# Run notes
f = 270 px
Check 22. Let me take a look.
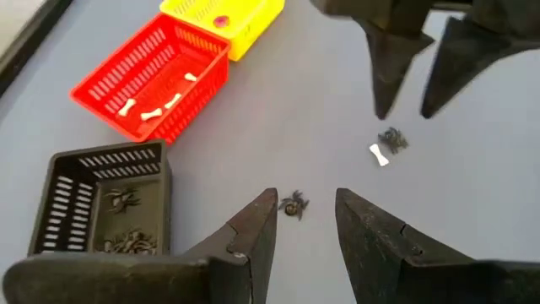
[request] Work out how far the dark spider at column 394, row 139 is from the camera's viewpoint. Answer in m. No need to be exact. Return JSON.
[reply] {"answer_m": 0.31}
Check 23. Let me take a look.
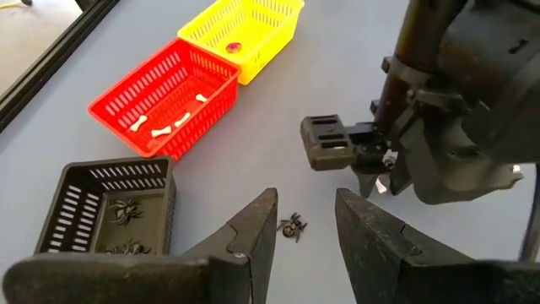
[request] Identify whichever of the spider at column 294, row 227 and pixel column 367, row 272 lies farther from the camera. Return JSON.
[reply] {"answer": "spider at column 294, row 227"}
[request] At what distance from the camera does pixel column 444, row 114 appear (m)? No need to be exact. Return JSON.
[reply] {"answer_m": 0.19}
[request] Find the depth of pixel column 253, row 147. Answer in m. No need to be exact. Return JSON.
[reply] {"answer_m": 0.34}
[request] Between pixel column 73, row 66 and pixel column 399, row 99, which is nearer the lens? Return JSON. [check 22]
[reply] {"answer": "pixel column 399, row 99"}
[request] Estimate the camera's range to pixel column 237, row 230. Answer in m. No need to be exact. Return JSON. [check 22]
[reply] {"answer_m": 0.07}
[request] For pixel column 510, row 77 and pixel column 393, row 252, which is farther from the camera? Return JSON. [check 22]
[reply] {"answer": "pixel column 510, row 77"}
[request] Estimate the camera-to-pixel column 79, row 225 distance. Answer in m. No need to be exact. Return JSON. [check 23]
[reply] {"answer_m": 0.28}
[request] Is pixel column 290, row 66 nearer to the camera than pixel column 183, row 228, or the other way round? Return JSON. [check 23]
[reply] {"answer": "pixel column 183, row 228"}
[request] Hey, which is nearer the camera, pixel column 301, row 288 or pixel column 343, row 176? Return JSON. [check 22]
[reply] {"answer": "pixel column 301, row 288"}
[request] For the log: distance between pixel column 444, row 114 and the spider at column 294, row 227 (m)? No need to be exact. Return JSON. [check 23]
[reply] {"answer_m": 0.17}
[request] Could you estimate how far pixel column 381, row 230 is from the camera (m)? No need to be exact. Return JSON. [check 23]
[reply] {"answer_m": 0.07}
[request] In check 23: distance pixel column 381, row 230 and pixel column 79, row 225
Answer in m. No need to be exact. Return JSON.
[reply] {"answer_m": 0.31}
